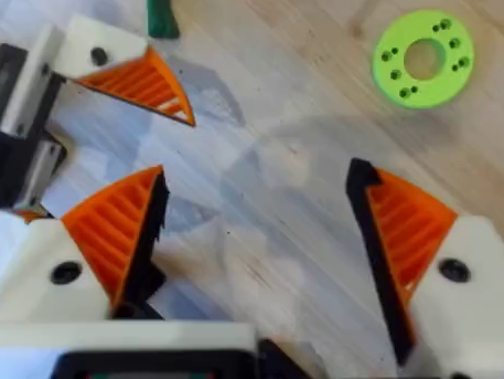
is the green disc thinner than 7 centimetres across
No.

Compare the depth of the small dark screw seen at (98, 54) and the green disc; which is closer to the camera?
small dark screw

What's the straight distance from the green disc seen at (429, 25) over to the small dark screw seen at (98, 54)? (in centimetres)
29.4

